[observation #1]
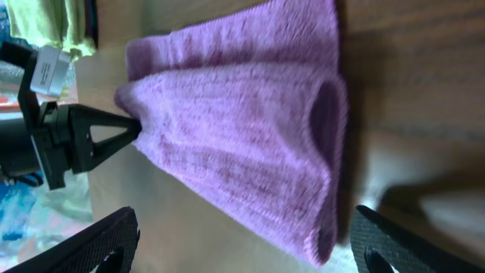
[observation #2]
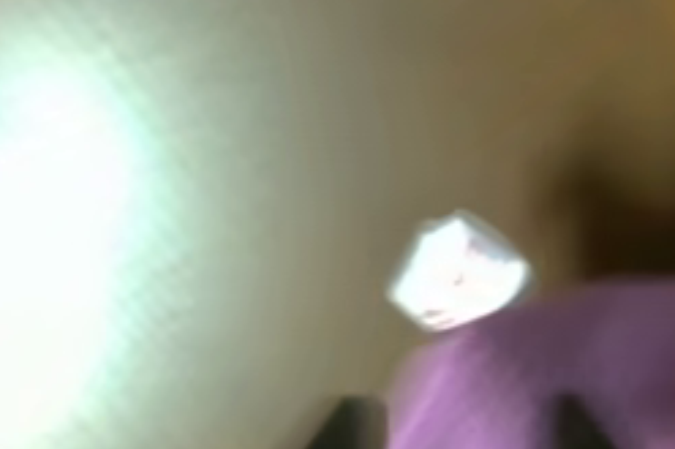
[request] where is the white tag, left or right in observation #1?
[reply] left
